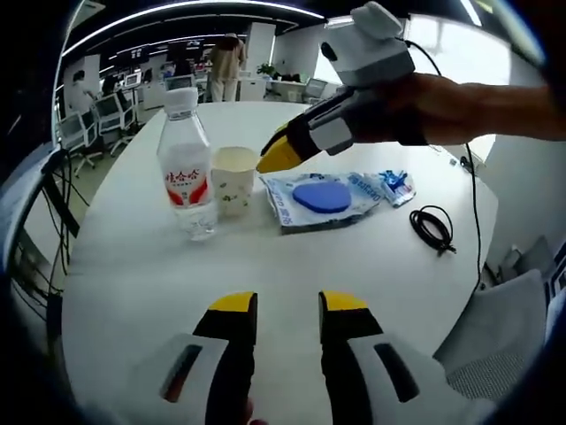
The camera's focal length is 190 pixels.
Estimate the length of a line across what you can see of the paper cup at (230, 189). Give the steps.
Actual size ≈ 9.7 cm
Edges: (227, 215), (236, 146)
Size in the image = sqrt((236 - 227)^2 + (215 - 146)^2) = 70 px
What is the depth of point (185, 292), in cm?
16.2
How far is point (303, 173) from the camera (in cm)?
37.0
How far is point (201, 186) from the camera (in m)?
0.166
